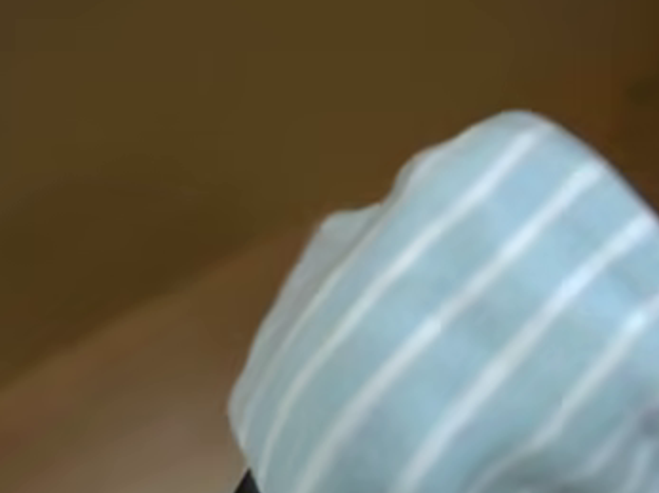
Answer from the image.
Input: How much farther away does the surface at (219, 253) sit than the surface at (578, 86)? Answer in a sentence.
Output: With the surface at (578, 86) set to zero depth, the surface at (219, 253) sits at 65 millimeters.
Input: I need to know if the surface at (471, 31) is closer than 230 millimeters to the camera.
Output: No
Input: How far do you reckon the surface at (471, 31) is from the surface at (82, 476)? Answer in a sentence.
Output: The straight-line distance between the surface at (471, 31) and the surface at (82, 476) is 417 millimeters.
Input: What's the camera depth reading for the surface at (614, 120)? Answer in a sentence.
Output: In this image, the depth of the surface at (614, 120) is roughly 380 millimeters.
Input: Give the depth of the surface at (82, 476) relative to the camera. Answer in a sentence.
Output: The distance between the lens and the surface at (82, 476) is 459 millimeters.
Input: For this image, determine the depth of the surface at (116, 169). Answer in a sentence.
Output: The camera is separated from the surface at (116, 169) by 368 millimeters.
